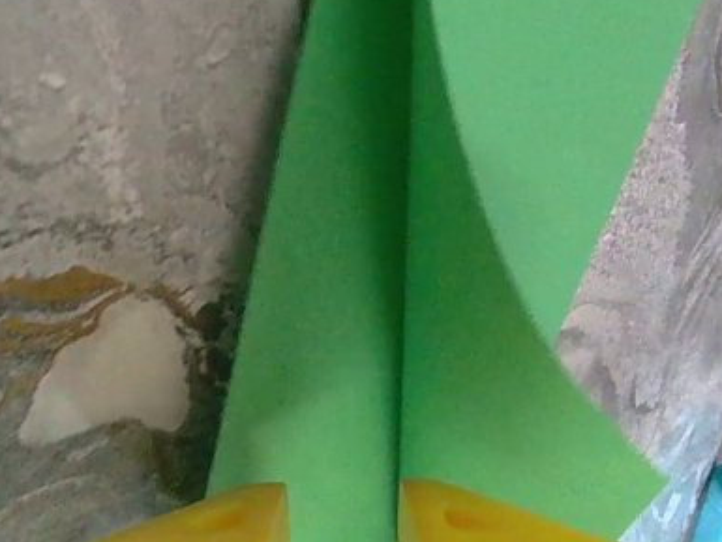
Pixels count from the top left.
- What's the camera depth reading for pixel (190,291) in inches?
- 3.3 inches
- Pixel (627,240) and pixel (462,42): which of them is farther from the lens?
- pixel (627,240)
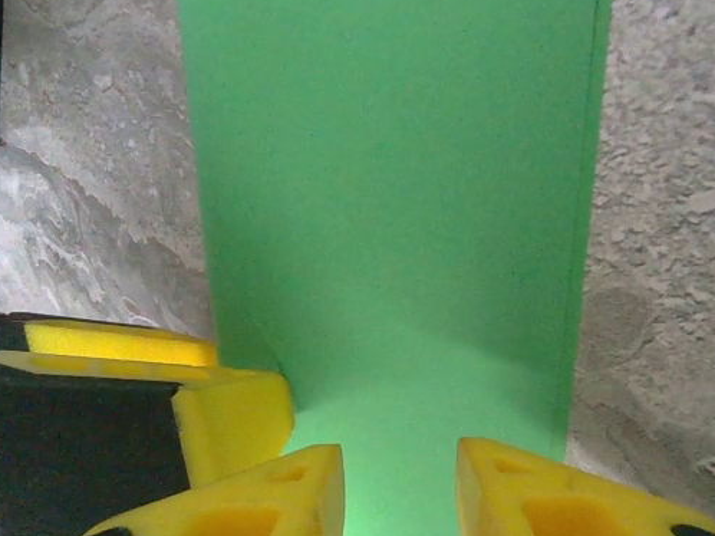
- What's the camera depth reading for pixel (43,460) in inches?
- 4.0 inches
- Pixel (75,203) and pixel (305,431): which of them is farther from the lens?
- pixel (75,203)
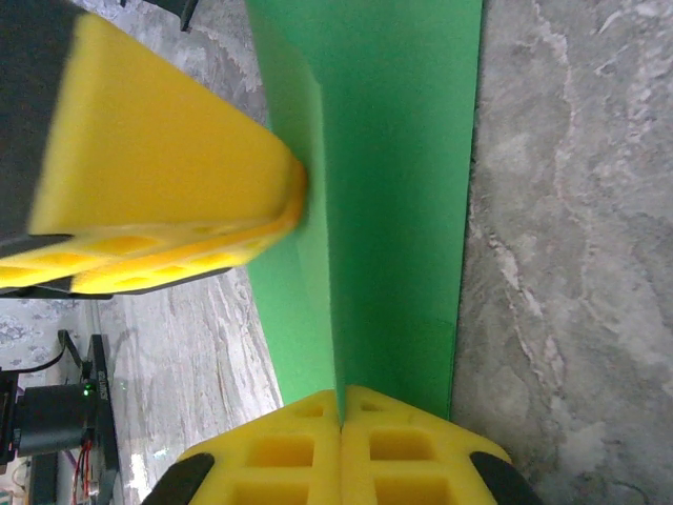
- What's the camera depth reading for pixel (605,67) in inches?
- 2.6 inches
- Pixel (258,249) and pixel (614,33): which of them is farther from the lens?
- pixel (258,249)
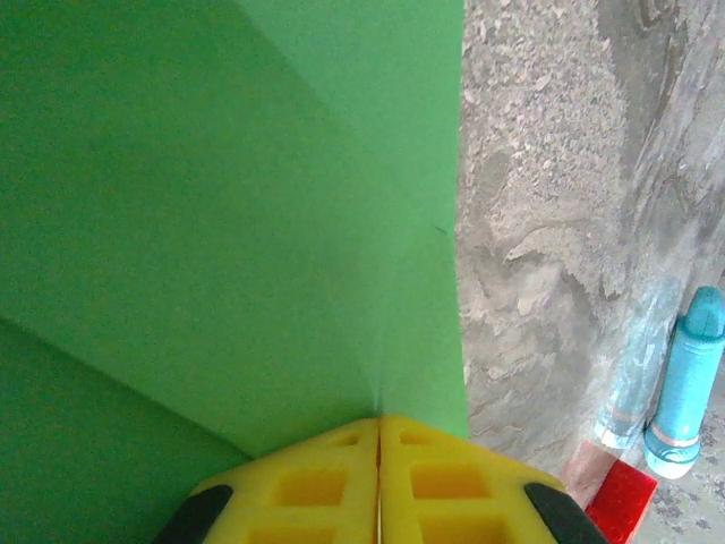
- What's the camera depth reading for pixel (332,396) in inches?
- 3.1 inches
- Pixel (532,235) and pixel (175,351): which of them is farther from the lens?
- pixel (532,235)
